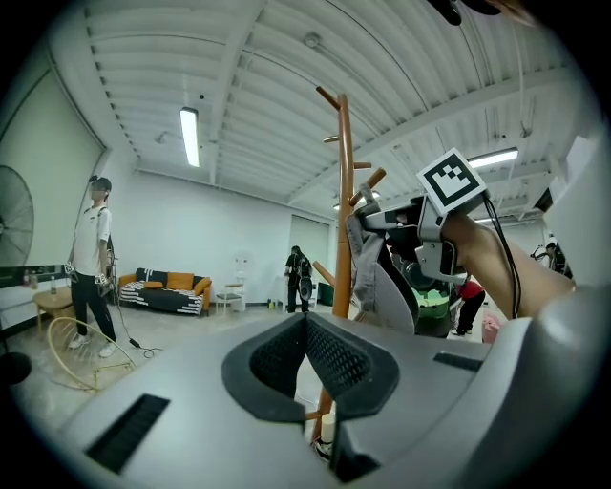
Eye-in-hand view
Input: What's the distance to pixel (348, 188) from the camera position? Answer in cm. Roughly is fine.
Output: 33 cm
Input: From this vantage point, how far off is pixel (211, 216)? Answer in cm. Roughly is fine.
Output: 347 cm
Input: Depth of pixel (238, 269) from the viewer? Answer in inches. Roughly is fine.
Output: 151 in
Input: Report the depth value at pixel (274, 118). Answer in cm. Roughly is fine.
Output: 174 cm
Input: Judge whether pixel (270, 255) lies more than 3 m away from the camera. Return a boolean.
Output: true
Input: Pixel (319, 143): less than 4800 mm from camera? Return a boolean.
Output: true
